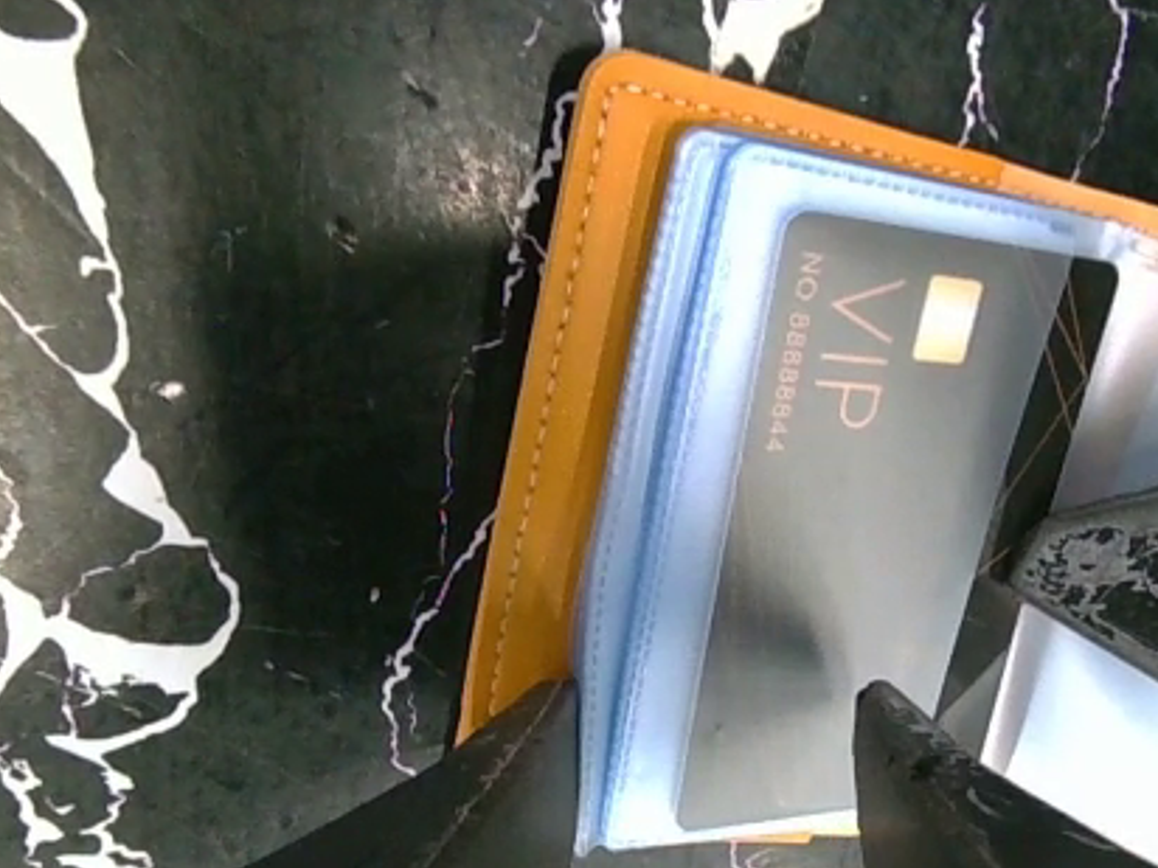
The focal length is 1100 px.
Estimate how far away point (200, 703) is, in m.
0.14
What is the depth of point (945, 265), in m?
0.14
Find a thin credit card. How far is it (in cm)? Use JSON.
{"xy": [903, 335], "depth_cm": 14.0}
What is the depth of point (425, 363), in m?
0.13
